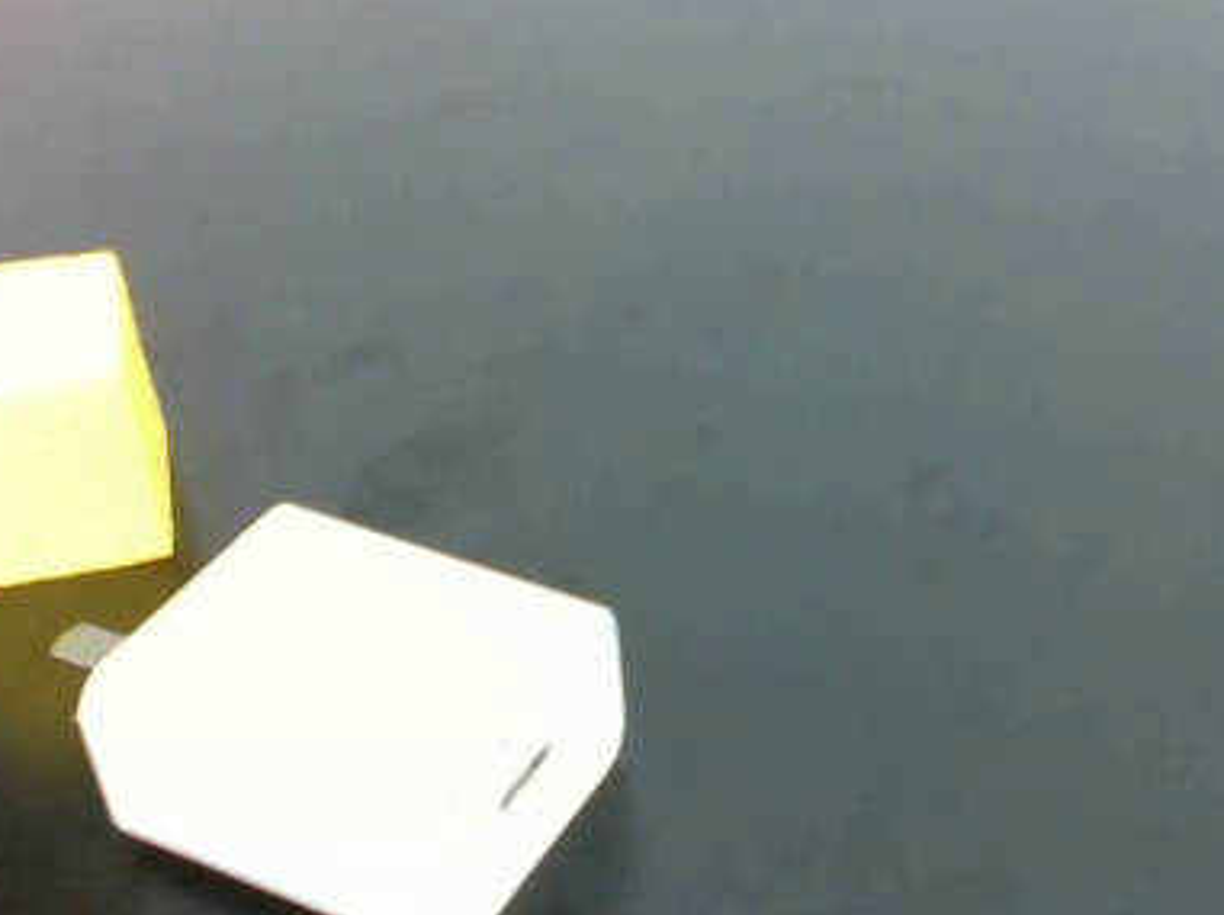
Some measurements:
### For the white charger seen at (361, 730), is its width over 0.1 m?
No.

### Checking: how far is the white charger seen at (361, 730) from my camera right now? In m, please.
0.220

